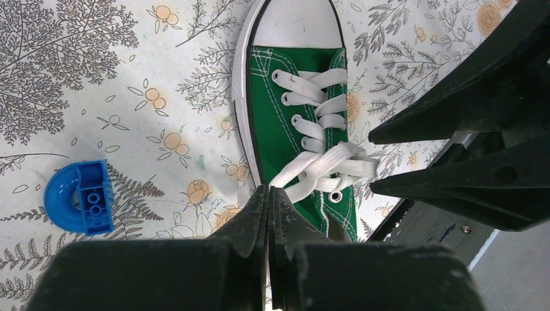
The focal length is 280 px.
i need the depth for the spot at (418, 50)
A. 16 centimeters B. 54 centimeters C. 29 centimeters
C. 29 centimeters
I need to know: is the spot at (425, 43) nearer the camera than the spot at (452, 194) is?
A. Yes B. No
B. No
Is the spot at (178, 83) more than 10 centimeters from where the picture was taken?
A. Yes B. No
A. Yes
